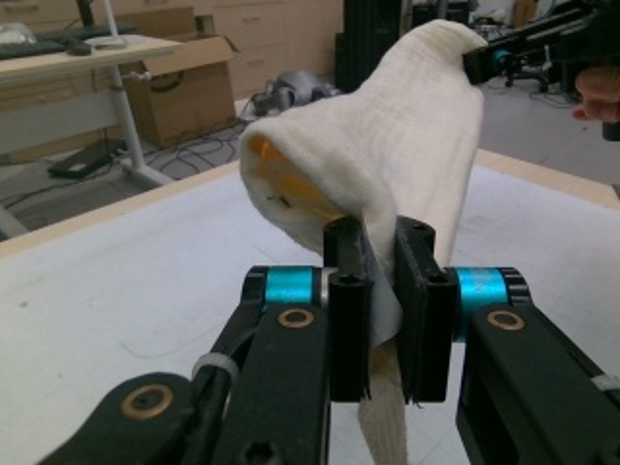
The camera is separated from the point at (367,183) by 11.5cm.
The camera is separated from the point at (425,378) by 8.0cm.
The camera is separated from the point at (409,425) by 25.3cm.
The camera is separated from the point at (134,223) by 47.3cm.
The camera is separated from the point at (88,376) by 30.0cm.
